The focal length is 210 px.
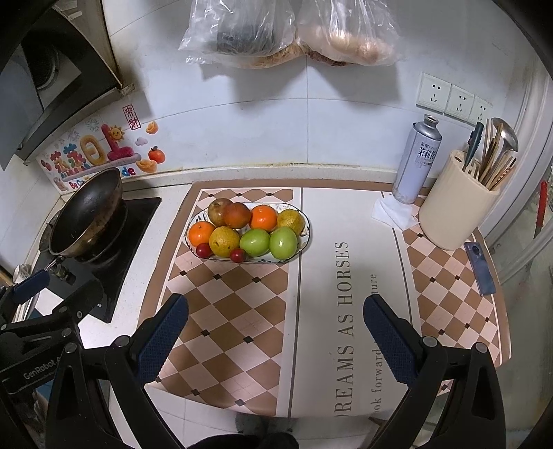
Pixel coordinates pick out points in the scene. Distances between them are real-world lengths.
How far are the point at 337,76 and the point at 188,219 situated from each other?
1.649ft

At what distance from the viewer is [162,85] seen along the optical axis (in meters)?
0.369

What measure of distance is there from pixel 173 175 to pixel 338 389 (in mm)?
697

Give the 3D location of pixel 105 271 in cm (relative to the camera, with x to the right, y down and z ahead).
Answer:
(-46.7, 10.3, 44.4)

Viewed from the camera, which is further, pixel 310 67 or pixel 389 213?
pixel 389 213

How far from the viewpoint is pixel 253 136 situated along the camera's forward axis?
0.499 meters

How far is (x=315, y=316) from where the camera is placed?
0.364m

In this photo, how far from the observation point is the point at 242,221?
0.419 meters

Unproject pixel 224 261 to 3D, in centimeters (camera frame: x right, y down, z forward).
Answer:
(-10.8, 5.9, 44.8)

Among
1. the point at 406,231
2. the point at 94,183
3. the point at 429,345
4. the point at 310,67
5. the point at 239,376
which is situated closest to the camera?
the point at 429,345

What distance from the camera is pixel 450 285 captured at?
1.159 feet

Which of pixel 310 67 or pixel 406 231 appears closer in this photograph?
pixel 310 67

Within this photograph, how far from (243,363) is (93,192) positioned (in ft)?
2.223

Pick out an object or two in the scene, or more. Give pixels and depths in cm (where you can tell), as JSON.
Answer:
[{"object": "spray can", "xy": [416, 160], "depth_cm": 39.9}, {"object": "black wok", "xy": [86, 214]}, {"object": "cream utensil holder", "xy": [456, 207], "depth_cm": 32.8}, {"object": "phone", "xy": [480, 269]}, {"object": "oval patterned plate", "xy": [306, 238], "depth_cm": 43.8}]

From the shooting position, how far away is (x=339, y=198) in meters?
0.532

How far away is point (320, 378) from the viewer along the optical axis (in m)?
0.295

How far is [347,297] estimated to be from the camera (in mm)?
379

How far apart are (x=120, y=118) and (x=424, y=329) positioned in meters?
0.918
